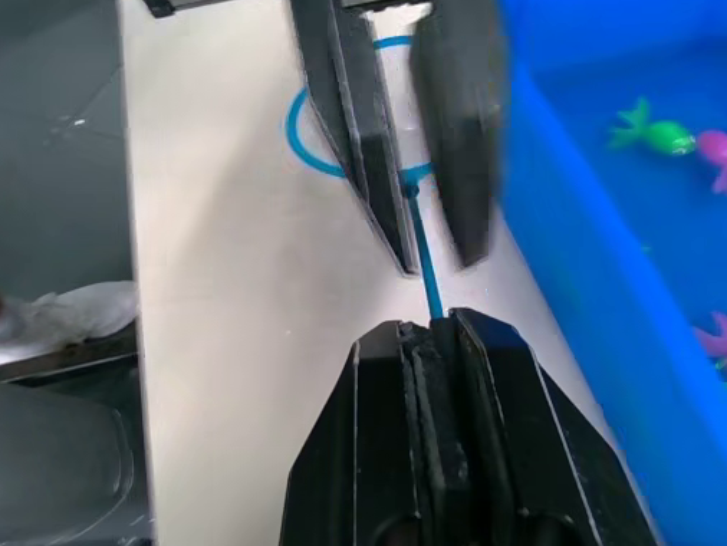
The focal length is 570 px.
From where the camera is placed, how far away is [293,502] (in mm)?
60

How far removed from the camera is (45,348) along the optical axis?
35.89 inches

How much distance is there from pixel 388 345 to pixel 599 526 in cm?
3.5

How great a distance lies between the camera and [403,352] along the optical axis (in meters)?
0.076

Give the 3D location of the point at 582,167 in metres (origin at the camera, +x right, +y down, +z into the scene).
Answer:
(0.070, -0.034, 0.177)

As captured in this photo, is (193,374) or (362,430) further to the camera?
(193,374)

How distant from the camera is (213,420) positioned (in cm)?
22.3

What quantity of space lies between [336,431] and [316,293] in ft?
0.602

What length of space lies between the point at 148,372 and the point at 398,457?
0.199 m

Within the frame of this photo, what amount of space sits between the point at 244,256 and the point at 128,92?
137mm

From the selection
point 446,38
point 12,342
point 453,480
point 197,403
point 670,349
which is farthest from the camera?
point 12,342

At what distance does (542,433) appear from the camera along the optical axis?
0.203ft

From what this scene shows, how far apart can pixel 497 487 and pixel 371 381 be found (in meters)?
0.020

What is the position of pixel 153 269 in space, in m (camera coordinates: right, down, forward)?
(-0.095, -0.002, 0.262)

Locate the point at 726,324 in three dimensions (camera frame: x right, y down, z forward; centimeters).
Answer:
(13.9, 1.9, 20.6)

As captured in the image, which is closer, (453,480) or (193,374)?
(453,480)

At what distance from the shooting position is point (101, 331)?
93.2 cm

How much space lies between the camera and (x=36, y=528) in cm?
36.4

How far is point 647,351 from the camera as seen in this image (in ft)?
0.519

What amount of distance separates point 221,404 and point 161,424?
2.4 cm

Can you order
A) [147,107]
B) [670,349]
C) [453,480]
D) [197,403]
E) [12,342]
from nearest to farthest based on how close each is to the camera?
[453,480]
[670,349]
[197,403]
[147,107]
[12,342]

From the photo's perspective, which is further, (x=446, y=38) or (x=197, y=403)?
(x=197, y=403)

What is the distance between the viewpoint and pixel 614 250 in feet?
0.528
